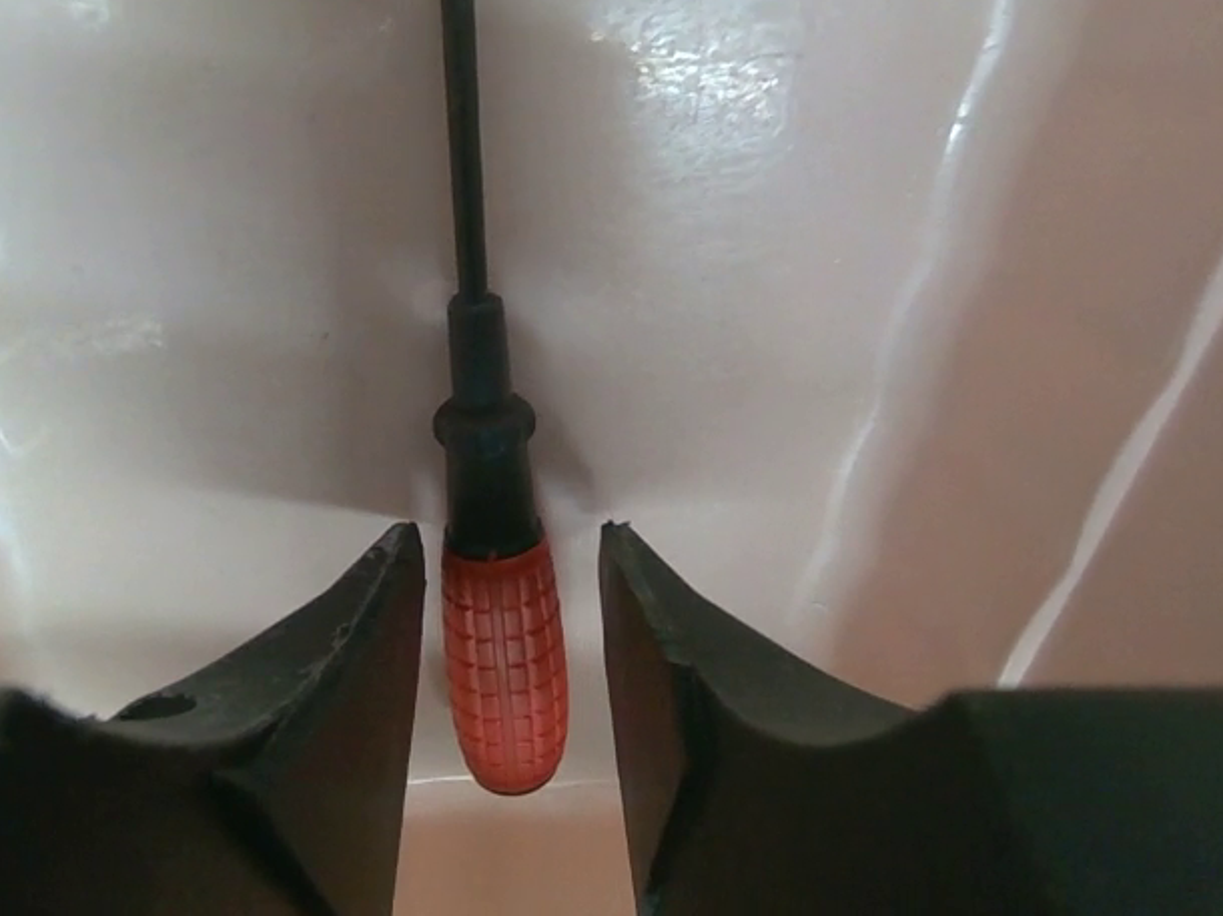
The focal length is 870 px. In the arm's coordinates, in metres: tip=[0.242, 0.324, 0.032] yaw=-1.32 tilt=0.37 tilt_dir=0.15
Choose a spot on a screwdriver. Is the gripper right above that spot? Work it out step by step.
Screwdriver: pixel (506, 660)
Going straight down, the gripper lands at: (515, 545)
Error right in the image ≈ -0.002 m
Error up in the image ≈ -0.015 m
Image right, in the arm's axes = (cos(yaw), sin(yaw)) = (cos(-1.32), sin(-1.32)) = (0.248, -0.969)
Image up, in the arm's axes = (-sin(yaw), cos(yaw)) = (0.969, 0.248)
Move = error right · image right + error up · image up = -0.002 · (0.248, -0.969) + (-0.015) · (0.969, 0.248) = (-0.015, -0.002) m
New position = tip + move = (0.242, 0.324) + (-0.015, -0.002) = (0.227, 0.322) m
Distance to move = √((-0.015)² + (-0.002)²) = 0.015 m
Lined up (within 0.02 m)? 0.015 < 0.02, so yes
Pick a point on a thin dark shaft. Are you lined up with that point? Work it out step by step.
Thin dark shaft: pixel (466, 25)
Going straight down, the gripper lands at: (515, 545)
Error right in the image ≈ -0.006 m
Error up in the image ≈ 0.081 m
Image right, in the arm's axes = (cos(yaw), sin(yaw)) = (cos(-1.32), sin(-1.32)) = (0.248, -0.969)
Image up, in the arm's axes = (-sin(yaw), cos(yaw)) = (0.969, 0.248)
Move = error right · image right + error up · image up = -0.006 · (0.248, -0.969) + 0.081 · (0.969, 0.248) = (0.077, 0.026) m
New position = tip + move = (0.242, 0.324) + (0.077, 0.026) = (0.319, 0.350) m
Distance to move = √(0.077² + 0.026²) = 0.081 m
Lined up (within 0.02 m)? 0.081 ≥ 0.02, so no
